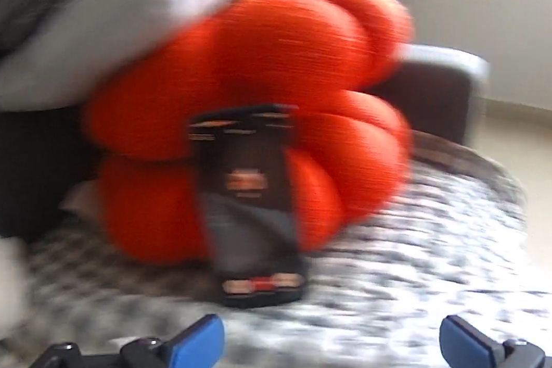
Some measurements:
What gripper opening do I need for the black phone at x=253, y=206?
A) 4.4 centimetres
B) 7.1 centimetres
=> B
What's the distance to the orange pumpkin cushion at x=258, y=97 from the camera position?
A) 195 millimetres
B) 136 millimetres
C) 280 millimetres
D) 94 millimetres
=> C
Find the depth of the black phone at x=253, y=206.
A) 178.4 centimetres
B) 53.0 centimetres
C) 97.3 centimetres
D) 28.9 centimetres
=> D
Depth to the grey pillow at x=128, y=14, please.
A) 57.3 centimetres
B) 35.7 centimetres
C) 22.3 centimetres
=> C
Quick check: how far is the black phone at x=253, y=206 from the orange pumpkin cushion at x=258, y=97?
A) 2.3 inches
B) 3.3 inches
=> B
